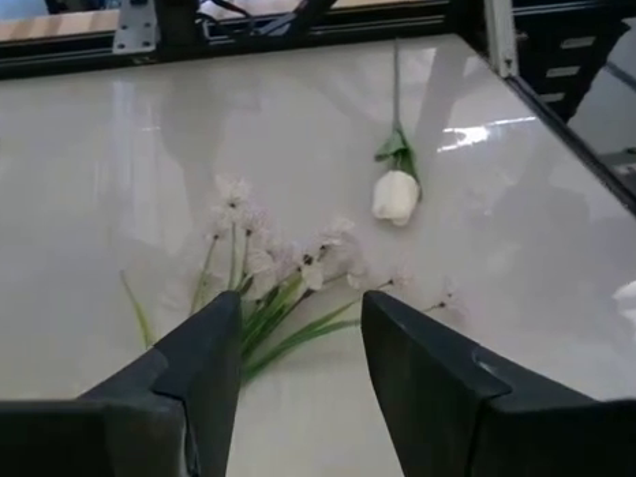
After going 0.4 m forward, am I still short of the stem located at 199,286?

No.

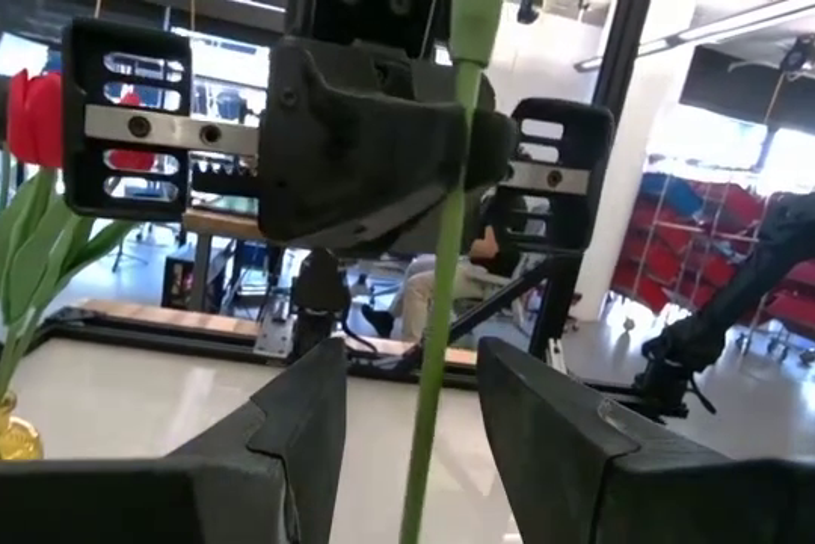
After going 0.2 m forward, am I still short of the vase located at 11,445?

No.

